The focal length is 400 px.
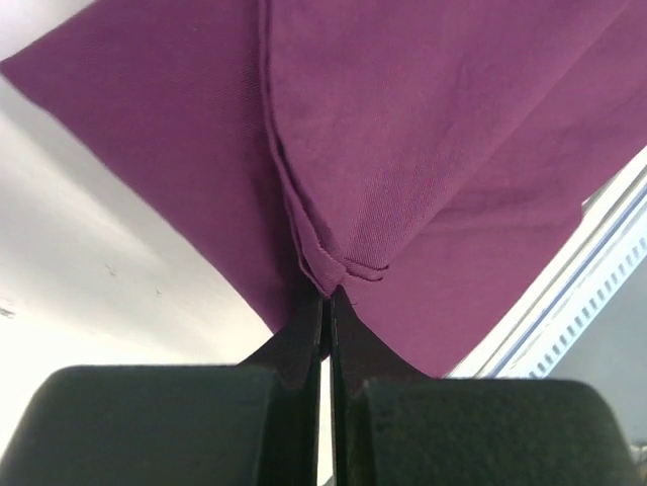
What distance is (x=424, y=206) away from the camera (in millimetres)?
155

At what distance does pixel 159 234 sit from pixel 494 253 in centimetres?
16.0

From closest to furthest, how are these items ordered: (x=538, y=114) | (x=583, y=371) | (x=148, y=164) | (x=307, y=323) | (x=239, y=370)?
(x=239, y=370)
(x=307, y=323)
(x=148, y=164)
(x=538, y=114)
(x=583, y=371)

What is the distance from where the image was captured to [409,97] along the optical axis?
0.151 metres

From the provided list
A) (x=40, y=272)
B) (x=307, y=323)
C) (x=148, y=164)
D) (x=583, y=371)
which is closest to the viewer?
(x=307, y=323)

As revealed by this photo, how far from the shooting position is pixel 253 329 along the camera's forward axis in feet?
0.704

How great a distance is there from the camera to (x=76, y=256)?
16.6 cm

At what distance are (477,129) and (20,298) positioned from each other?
20.1 centimetres

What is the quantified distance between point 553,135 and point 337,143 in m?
0.122

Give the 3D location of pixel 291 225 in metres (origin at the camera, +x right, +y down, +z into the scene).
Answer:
(-0.014, -0.007, 0.142)

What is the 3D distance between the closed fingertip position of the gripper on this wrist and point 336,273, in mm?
12

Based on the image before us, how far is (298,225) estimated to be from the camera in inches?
5.45

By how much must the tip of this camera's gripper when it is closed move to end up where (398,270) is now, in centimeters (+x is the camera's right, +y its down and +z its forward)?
(3.2, -0.9, 3.1)

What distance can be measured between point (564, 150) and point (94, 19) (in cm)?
20.9

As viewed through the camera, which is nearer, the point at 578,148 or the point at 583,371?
the point at 578,148

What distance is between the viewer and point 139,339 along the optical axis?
18.9cm

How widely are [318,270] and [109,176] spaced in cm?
9.7

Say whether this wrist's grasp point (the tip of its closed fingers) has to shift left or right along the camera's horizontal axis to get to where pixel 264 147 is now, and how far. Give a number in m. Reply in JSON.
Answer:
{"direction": "left", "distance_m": 0.022}

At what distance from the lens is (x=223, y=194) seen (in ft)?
0.457

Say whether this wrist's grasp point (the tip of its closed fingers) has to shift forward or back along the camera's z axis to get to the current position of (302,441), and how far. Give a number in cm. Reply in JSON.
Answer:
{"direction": "back", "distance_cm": 9.6}

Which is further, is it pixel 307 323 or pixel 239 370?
pixel 307 323

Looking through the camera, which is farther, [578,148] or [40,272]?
[578,148]

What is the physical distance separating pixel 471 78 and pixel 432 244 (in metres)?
0.072

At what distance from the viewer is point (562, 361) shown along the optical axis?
14.60 inches

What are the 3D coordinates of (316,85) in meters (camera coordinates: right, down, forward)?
(-0.005, -0.057, 0.140)

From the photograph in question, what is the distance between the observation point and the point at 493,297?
20.3cm

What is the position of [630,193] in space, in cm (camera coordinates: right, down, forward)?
(25.3, -4.4, 32.9)
